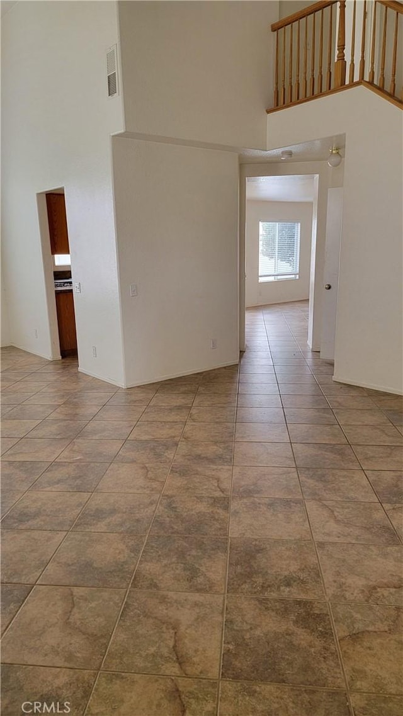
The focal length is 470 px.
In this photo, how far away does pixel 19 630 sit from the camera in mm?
1912

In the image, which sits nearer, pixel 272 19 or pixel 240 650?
pixel 240 650

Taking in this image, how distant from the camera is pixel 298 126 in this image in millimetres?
5109

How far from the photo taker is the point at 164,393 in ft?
16.1

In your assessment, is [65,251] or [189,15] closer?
[189,15]

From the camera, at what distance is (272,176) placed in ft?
20.9

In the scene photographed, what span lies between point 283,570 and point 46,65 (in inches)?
225

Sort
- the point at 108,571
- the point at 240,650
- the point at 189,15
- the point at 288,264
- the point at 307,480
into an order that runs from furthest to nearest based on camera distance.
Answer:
the point at 288,264, the point at 189,15, the point at 307,480, the point at 108,571, the point at 240,650

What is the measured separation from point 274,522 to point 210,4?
16.3 feet

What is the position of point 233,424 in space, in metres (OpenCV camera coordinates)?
(0.28, 0.58, 4.05)

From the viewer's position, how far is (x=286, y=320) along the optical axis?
9383 mm

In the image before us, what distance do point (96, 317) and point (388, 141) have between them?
3.45m

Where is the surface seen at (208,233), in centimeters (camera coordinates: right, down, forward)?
(8, -143, 541)

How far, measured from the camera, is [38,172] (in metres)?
5.85

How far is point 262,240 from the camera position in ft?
37.7

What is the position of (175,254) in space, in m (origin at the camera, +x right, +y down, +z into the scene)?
(-0.29, -1.14, 5.16)

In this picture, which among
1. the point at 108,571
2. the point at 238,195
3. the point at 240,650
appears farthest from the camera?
the point at 238,195

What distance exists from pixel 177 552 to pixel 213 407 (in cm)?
220

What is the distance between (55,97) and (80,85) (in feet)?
2.06

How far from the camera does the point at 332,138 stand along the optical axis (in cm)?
491

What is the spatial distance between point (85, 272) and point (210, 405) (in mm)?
2146

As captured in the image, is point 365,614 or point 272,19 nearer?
point 365,614

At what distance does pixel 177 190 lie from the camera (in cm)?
505
